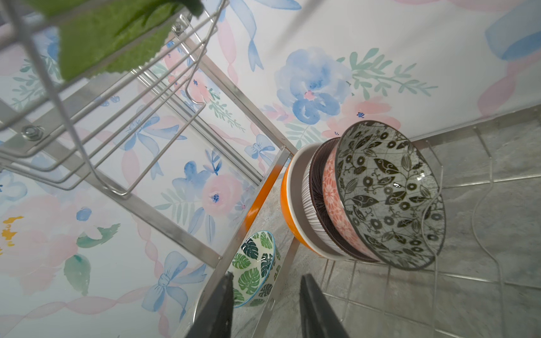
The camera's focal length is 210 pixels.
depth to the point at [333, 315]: 7.0cm.
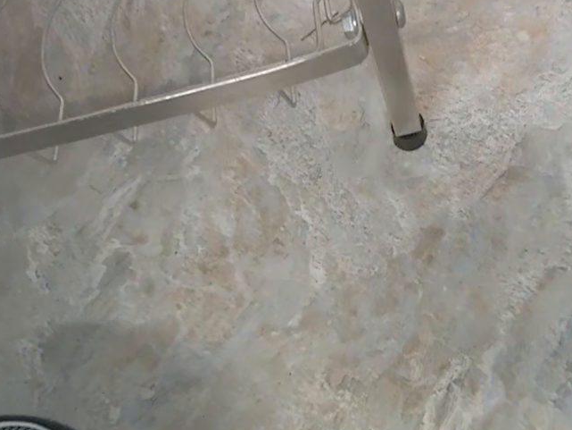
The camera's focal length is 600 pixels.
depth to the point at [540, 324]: 23.1cm.
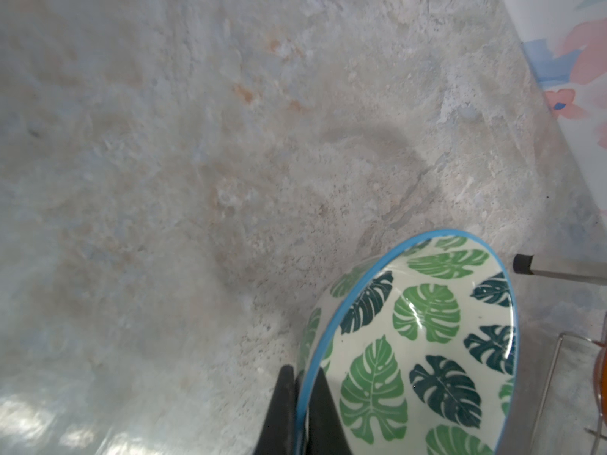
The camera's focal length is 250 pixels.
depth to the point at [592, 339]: 28.6cm.
